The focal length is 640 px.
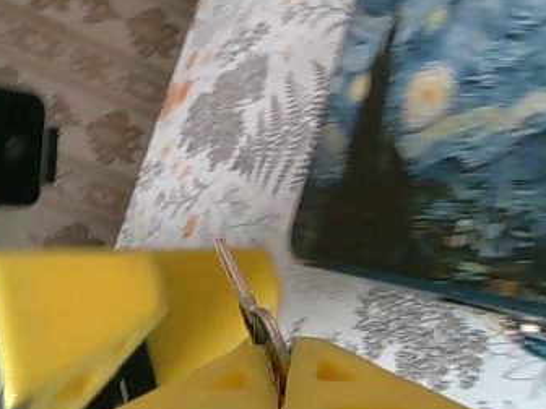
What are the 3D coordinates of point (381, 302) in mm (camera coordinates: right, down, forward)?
(51, 45, 305)

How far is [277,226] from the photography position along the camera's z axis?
408 millimetres

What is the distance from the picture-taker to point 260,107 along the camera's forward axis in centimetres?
48.2

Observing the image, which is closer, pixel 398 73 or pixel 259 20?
pixel 398 73

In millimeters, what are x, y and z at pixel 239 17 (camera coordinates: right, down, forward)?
(-31, -177, 585)

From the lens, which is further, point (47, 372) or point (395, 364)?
point (395, 364)

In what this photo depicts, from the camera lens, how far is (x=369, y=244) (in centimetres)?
20.4

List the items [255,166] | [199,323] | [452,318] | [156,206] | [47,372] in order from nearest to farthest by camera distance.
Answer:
1. [47,372]
2. [199,323]
3. [452,318]
4. [255,166]
5. [156,206]

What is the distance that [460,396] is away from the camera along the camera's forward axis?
0.251 m

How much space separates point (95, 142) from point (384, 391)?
719mm

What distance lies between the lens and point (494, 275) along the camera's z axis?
16.0 centimetres

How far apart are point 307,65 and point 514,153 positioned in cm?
29.0

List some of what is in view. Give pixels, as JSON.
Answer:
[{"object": "small metal key", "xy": [252, 310]}]

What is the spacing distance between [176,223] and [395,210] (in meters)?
0.376

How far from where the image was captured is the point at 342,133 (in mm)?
237

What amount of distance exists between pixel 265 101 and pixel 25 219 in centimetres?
28.3

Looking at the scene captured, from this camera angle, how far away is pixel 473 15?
0.636 ft

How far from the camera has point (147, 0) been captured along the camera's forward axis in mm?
780
